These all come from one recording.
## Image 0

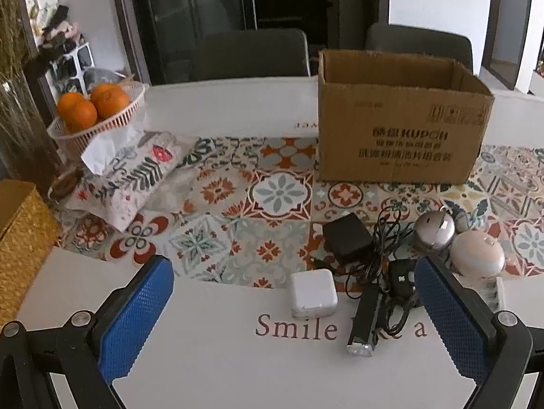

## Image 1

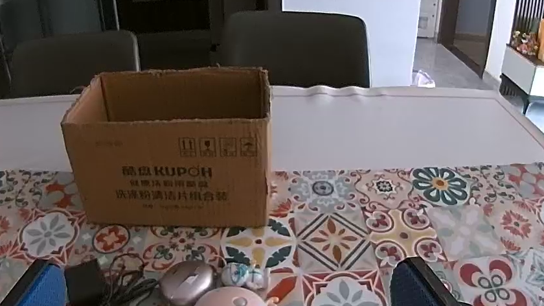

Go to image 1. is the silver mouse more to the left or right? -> Left.
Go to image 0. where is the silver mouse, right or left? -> Right.
